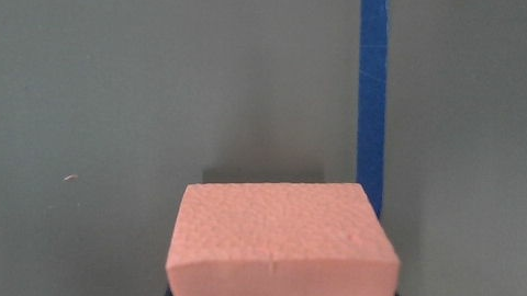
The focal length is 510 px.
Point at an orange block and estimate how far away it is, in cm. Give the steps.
Position in the image: (283, 271)
Endpoints: (169, 280), (396, 280)
Apparent size = 396 - 169 = 227 px
Actual size ≈ 5.6 cm
Distance from the camera = focal length * actual size / apparent size = 510 * 5.6 / 227 = 12.6 cm
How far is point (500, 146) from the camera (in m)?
0.184
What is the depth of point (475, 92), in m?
0.181
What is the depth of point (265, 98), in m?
0.184
